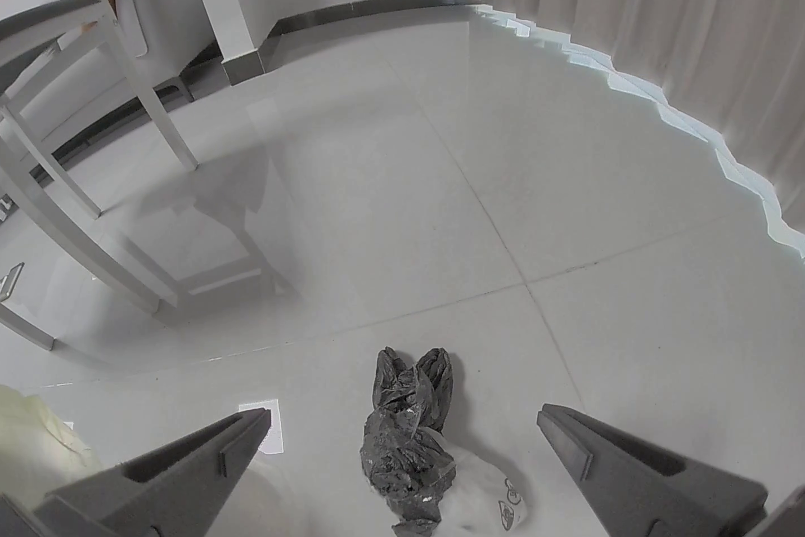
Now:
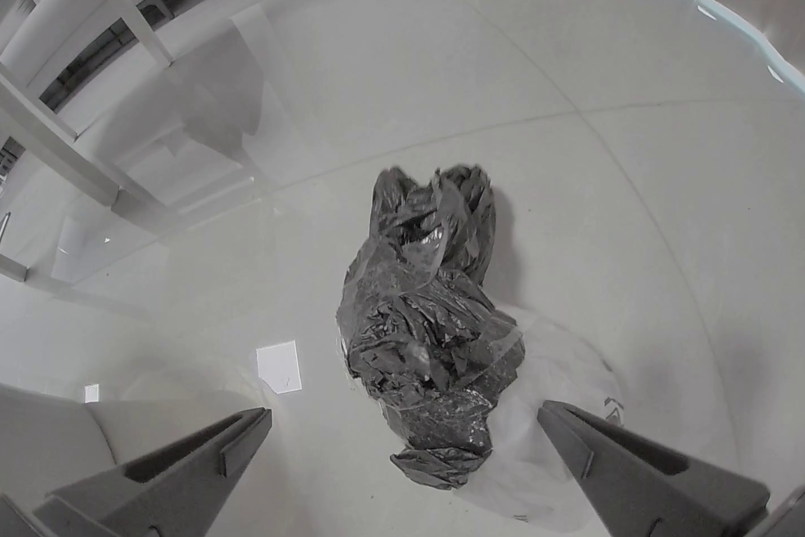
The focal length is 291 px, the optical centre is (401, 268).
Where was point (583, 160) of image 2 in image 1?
[520, 328]
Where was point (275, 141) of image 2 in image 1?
[300, 294]
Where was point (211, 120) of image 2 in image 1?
[242, 255]
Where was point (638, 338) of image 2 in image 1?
[543, 456]
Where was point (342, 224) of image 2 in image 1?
[353, 375]
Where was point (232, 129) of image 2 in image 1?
[262, 272]
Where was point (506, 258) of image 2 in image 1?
[459, 405]
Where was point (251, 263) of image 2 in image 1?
[289, 396]
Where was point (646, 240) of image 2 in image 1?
[558, 388]
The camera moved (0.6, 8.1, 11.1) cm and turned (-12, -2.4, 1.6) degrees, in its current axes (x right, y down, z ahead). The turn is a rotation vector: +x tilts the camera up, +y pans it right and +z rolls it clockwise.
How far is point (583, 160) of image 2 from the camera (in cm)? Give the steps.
Match in image 1: (520, 328)
Lens distortion: too large to triangulate
Estimated depth ≈ 19.4 cm
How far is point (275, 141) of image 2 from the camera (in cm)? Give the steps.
Match in image 1: (300, 294)
Lens distortion: too large to triangulate
Estimated depth ≈ 24.9 cm
